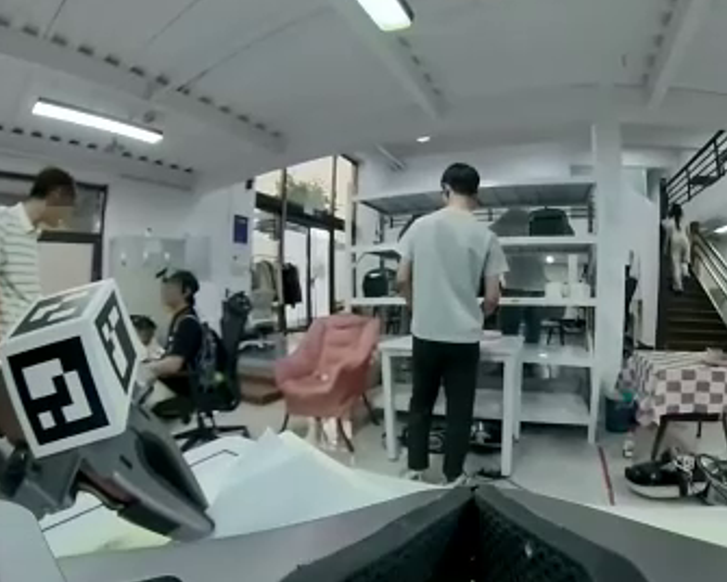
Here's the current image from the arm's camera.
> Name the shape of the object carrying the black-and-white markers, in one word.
Cube
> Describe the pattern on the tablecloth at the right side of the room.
The tablecloth has a checkered pattern of light and dark squares.
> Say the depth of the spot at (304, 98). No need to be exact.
roughly 3.0 meters
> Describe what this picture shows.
A wrist or gripper camera looks out over a bright indoor workspace with several people, white shelves, a pink armchair and a staircase.
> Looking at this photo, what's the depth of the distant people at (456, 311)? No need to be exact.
roughly 1.4 meters
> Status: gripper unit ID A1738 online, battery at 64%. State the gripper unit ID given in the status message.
The gripper unit ID is A1738.
